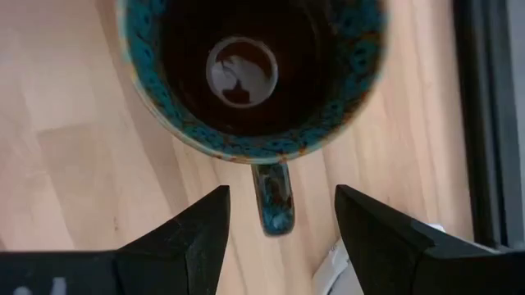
Input: From the camera's view, which side of the green mug near column 354, row 17 should I push, left or right, to slide it away from the dark mug near column 254, row 70?
Output: left
Input: In a left-right flipped copy of this picture, which side would the green mug near column 354, row 17 be on relative to the dark mug near column 254, row 70, left or right?
Output: left
Input: Relative to the dark mug near column 254, row 70, does the green mug near column 354, row 17 belong to the foreground or the background of the shot?
Output: the foreground
